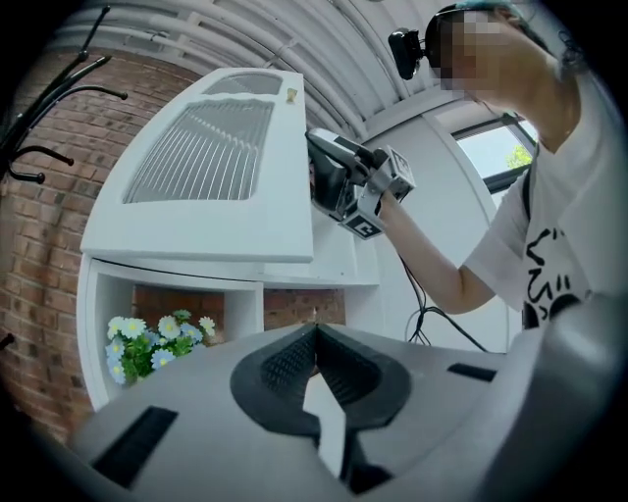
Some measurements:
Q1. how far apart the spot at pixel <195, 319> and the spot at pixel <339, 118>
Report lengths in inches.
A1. 70.5 inches

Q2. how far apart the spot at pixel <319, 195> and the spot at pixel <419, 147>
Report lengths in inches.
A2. 57.1 inches

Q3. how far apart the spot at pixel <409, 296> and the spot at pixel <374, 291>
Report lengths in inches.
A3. 11.4 inches

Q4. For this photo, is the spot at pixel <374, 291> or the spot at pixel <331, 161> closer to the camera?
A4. The spot at pixel <331, 161>

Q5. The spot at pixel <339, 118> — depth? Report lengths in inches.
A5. 44.6 inches

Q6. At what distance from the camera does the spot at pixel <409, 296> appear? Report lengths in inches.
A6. 33.0 inches

